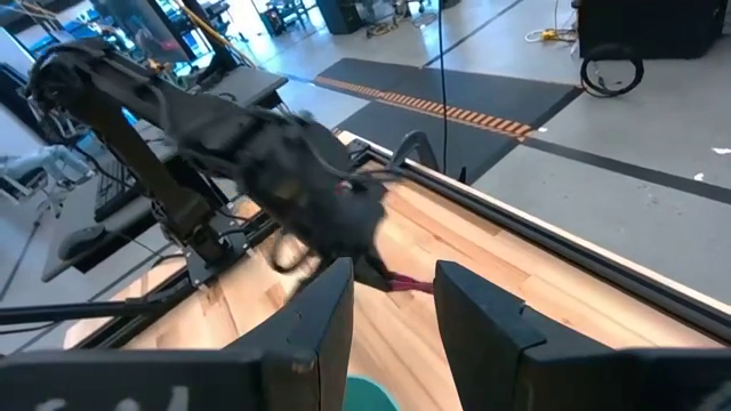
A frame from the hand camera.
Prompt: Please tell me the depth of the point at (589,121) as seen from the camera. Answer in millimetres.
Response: Its depth is about 1921 millimetres.

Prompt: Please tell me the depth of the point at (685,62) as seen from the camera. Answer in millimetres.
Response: Its depth is about 1961 millimetres.

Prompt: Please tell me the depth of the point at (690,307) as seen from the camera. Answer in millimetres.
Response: Its depth is about 347 millimetres.

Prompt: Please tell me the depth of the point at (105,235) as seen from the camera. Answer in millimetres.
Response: Its depth is about 901 millimetres.

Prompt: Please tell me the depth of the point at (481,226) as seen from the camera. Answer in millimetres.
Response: Its depth is about 538 millimetres.

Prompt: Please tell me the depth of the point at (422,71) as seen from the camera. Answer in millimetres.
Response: Its depth is about 3270 millimetres.

